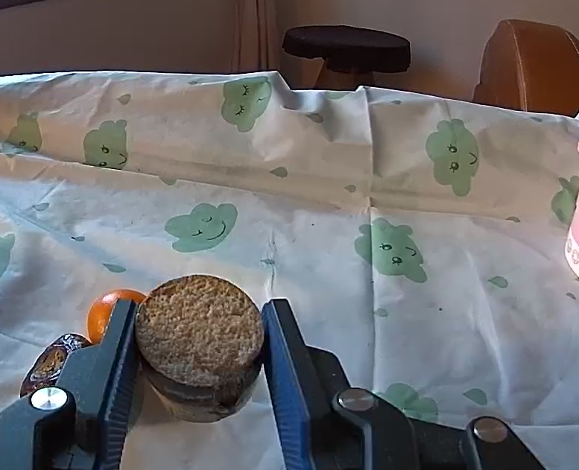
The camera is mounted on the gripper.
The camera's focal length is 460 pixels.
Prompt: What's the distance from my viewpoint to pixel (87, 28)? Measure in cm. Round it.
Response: 138cm

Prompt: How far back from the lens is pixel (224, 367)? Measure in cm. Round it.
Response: 10cm

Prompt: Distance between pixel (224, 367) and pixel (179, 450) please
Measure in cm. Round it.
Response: 9cm

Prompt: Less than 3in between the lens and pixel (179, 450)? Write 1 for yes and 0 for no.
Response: 0

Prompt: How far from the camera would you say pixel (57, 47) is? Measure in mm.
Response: 1292mm

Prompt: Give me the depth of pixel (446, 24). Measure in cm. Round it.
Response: 207cm

